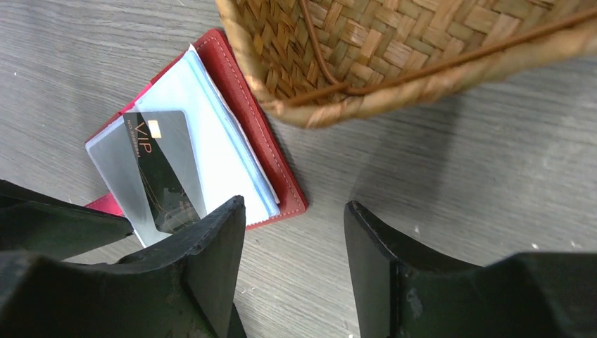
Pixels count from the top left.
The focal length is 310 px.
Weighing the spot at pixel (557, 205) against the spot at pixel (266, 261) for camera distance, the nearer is the spot at pixel (557, 205).
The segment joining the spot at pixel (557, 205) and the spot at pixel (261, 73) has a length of 11.9 cm.
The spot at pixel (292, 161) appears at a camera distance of 16.0 cm.
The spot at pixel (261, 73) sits 8.5 cm from the camera.
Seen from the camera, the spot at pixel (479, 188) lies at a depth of 12.4 cm.
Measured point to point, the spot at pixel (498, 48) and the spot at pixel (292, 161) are 9.9 cm apart.
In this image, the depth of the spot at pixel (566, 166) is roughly 10.8 cm.
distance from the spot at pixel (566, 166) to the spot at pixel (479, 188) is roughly 2.8 cm
